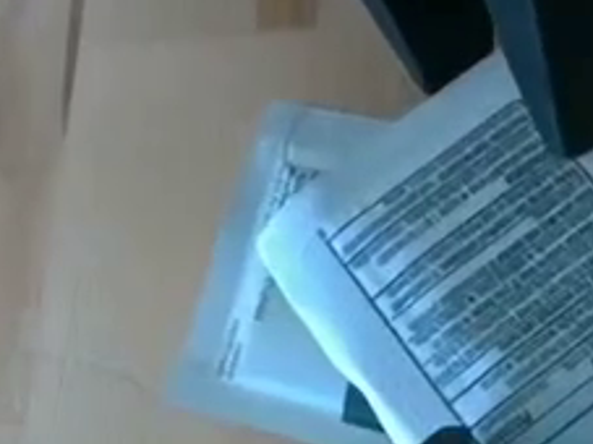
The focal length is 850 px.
<question>From this vantage point, how far off is the surface at (x=322, y=19)? Tell me briefly.</question>
<answer>Close to 141 mm.</answer>
<question>The surface at (x=116, y=333) is less than 72 mm from camera, true?</question>
<answer>No.</answer>
<question>Which is nearer to us in this shot, the surface at (x=400, y=1) or the surface at (x=199, y=158)? Tell me briefly.</question>
<answer>The surface at (x=400, y=1) is in front.</answer>
<question>How far apart are the surface at (x=50, y=155) and the surface at (x=124, y=71) in real space, point to point? Tell me briefly.</question>
<answer>Straight line: 18 mm.</answer>
<question>Need depth of the surface at (x=50, y=155) from the camera. Tell me briefly.</question>
<answer>About 153 mm.</answer>
<question>Checking: how far is the surface at (x=199, y=158) from the surface at (x=400, y=1)? Tell me briefly.</question>
<answer>Estimated: 43 mm.</answer>
<question>Tell me if the surface at (x=92, y=191) is nearer to the camera than 270 mm.</question>
<answer>Yes.</answer>
